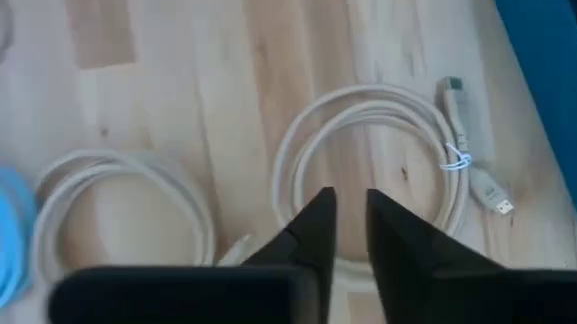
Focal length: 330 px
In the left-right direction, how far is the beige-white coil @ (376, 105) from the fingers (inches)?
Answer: right 1.2 in
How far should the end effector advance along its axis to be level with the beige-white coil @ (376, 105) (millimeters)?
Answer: ~150 mm
